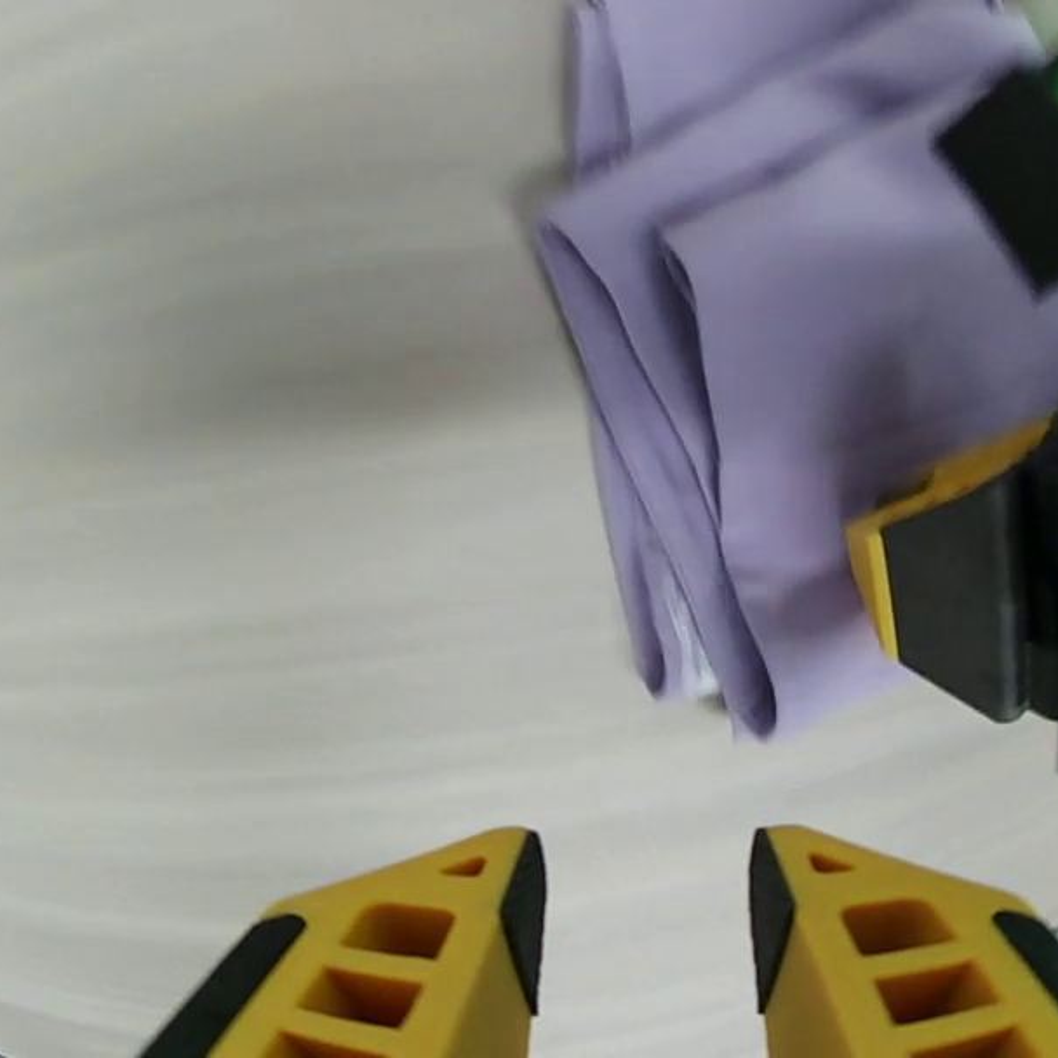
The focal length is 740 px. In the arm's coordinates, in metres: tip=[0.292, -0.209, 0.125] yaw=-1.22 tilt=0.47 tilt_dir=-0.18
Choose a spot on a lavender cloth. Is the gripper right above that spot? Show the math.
Lavender cloth: pixel (801, 317)
Spot straight below the gripper: (526, 657)
Gap right in the picture ≈ 0.076 m
Gap up in the picture ≈ 0.096 m
Picture right, in the arm's axes = (cos(yaw), sin(yaw)) = (cos(-1.22), sin(-1.22)) = (0.344, -0.939)
Picture up, in the arm's axes = (-sin(yaw), cos(yaw)) = (0.939, 0.344)
Move = gap right * picture right + gap up * picture up = 0.076 * (0.344, -0.939) + 0.096 * (0.939, 0.344) = (0.116, -0.038) m
Target = tip + move = (0.292, -0.209) + (0.116, -0.038) = (0.408, -0.247) m
Distance to move = sqrt(0.116^2 + (-0.038)^2) = 0.122 m
Lined up (within 0.02 m)? 0.122 >= 0.02, so no
